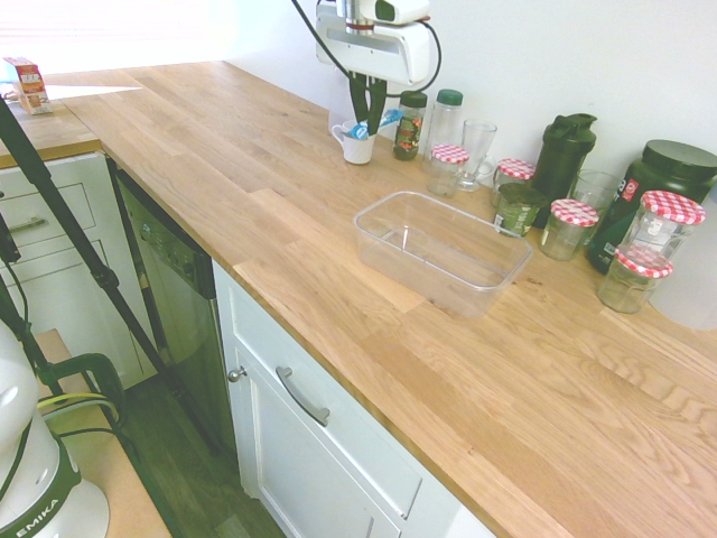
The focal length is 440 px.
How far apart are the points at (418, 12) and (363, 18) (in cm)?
7.5
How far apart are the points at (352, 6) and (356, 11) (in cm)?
0.9
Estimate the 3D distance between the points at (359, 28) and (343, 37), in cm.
5.3
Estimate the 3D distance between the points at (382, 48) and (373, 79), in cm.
5.3
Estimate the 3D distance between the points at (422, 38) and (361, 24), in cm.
9.1
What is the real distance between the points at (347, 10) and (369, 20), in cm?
3.4
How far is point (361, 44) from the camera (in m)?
0.649
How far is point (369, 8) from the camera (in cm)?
58.7
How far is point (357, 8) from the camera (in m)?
0.594
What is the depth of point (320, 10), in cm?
68.7
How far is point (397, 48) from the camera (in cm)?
61.4
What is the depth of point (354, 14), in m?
0.602
